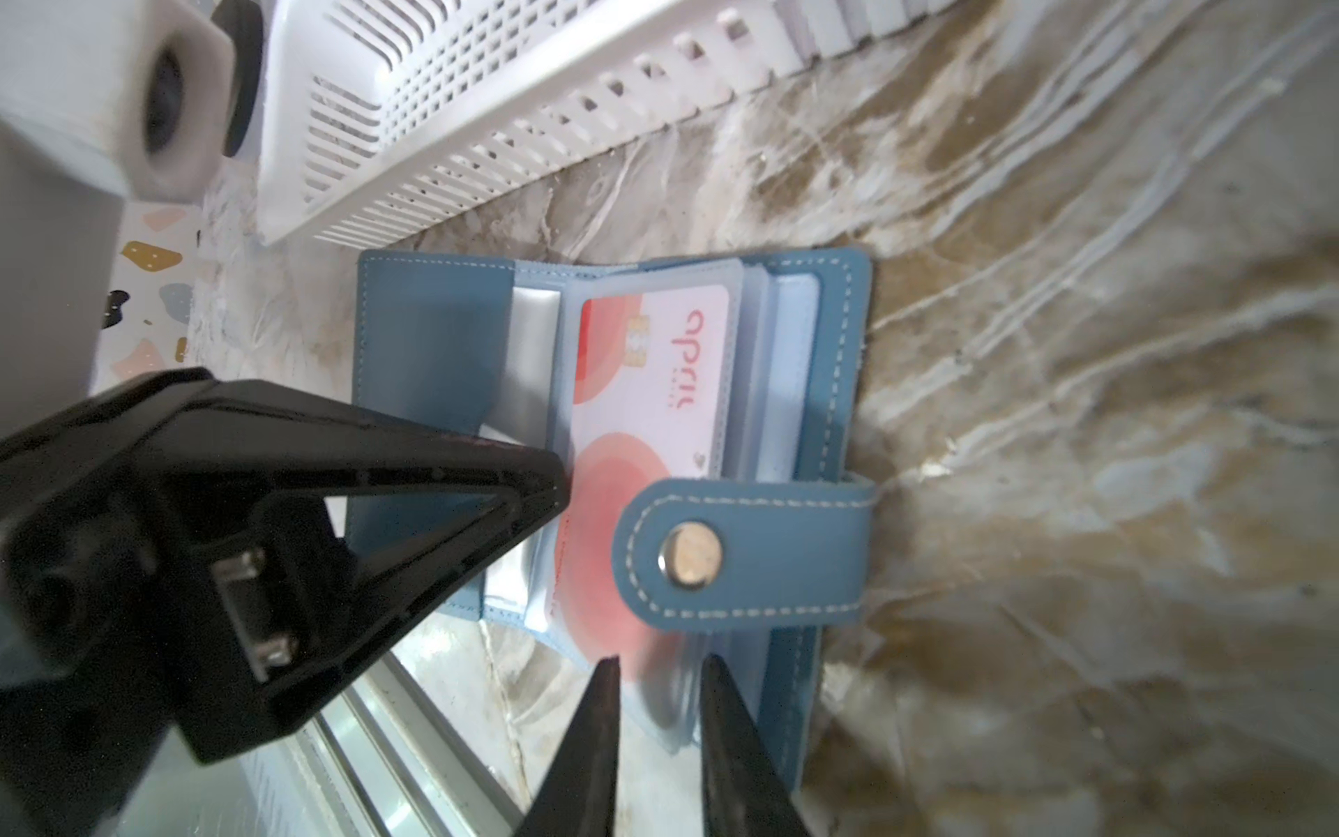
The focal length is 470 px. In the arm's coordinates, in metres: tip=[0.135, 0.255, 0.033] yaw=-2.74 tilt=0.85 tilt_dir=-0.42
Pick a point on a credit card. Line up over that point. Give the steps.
Credit card: at (653, 391)
Going straight down, the gripper lands at: (669, 675)
Gap right in the picture ≈ -0.003 m
Gap up in the picture ≈ 0.057 m
Picture right, in the arm's axes = (cos(yaw), sin(yaw)) = (cos(-2.74), sin(-2.74)) = (-0.920, -0.391)
Picture up, in the arm's axes = (-sin(yaw), cos(yaw)) = (0.391, -0.920)
Move = gap right × picture right + gap up × picture up = -0.003 × (-0.920, -0.391) + 0.057 × (0.391, -0.920) = (0.025, -0.051) m
Target = tip + move = (0.135, 0.255) + (0.025, -0.051) = (0.160, 0.204) m
Length of the move = √(0.025² + (-0.051)²) = 0.057 m
Already lined up (within 0.02 m)? 0.057 ≥ 0.02, so no
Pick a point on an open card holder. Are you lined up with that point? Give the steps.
Open card holder: at (427, 340)
Going straight down, the gripper lands at: (669, 675)
Gap right in the picture ≈ -0.080 m
Gap up in the picture ≈ 0.077 m
Picture right, in the arm's axes = (cos(yaw), sin(yaw)) = (cos(-2.74), sin(-2.74)) = (-0.920, -0.391)
Picture up, in the arm's axes = (-sin(yaw), cos(yaw)) = (0.391, -0.920)
Move = gap right × picture right + gap up × picture up = -0.080 × (-0.920, -0.391) + 0.077 × (0.391, -0.920) = (0.104, -0.040) m
Target = tip + move = (0.135, 0.255) + (0.104, -0.040) = (0.239, 0.215) m
Length of the move = √(0.104² + (-0.040)²) = 0.111 m
Lined up (within 0.02 m)? 0.111 ≥ 0.02, so no
